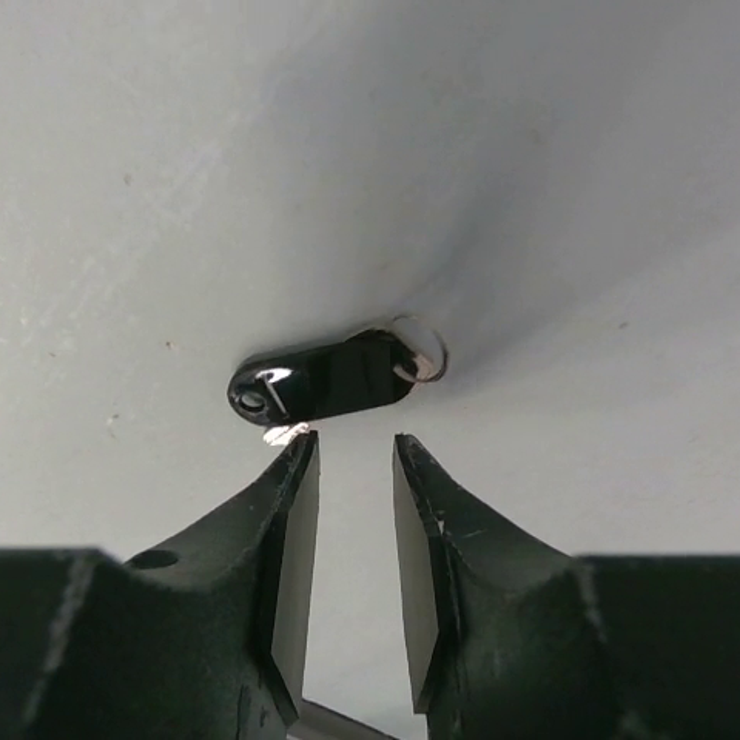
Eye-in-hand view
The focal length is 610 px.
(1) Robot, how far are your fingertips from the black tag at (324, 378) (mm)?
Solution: 17 millimeters
